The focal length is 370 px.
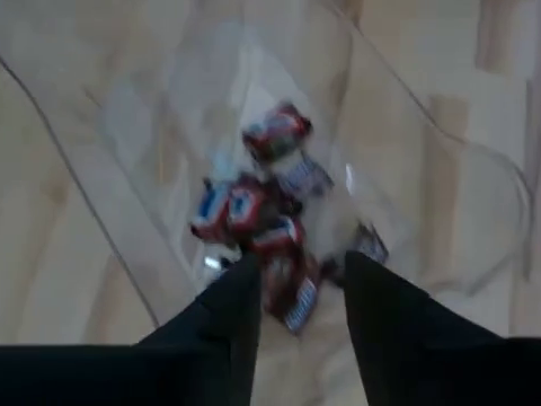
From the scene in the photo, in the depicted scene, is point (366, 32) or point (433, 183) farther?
point (366, 32)

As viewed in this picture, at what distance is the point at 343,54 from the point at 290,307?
0.199 m

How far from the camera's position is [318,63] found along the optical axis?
0.291 metres

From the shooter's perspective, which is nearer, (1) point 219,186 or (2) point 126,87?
(1) point 219,186

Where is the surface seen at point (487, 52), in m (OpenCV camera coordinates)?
(0.171, -0.119, 0.293)

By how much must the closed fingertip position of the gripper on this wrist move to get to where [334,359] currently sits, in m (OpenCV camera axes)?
(0.034, 0.081, 0.127)

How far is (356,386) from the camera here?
0.762ft

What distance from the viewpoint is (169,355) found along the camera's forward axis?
3.6 cm

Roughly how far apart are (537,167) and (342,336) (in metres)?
0.186

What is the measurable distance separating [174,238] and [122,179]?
0.060 metres

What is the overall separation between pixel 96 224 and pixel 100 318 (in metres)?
0.065

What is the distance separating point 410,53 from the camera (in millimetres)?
293

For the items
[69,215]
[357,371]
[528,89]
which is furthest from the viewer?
[528,89]

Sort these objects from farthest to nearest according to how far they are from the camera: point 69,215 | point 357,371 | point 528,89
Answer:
point 528,89 > point 69,215 > point 357,371

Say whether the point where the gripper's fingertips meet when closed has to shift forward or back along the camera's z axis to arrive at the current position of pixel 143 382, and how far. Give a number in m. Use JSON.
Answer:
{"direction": "back", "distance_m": 0.073}

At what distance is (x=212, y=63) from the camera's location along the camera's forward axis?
29.2 centimetres

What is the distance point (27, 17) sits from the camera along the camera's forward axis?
0.305 m

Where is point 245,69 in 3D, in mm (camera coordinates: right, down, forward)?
(-20, -106, 290)

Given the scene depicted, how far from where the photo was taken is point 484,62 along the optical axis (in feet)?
0.952

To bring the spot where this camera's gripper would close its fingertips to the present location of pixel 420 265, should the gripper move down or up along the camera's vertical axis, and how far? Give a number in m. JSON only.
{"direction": "down", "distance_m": 0.023}

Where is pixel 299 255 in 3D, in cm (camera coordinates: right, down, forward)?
(1.9, 3.4, 24.0)

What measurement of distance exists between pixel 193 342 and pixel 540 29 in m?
0.367

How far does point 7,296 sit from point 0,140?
12.0cm

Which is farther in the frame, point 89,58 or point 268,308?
point 89,58

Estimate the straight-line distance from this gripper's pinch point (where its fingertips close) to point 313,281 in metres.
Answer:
0.140

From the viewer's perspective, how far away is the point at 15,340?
0.785 ft

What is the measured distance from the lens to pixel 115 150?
0.897 ft
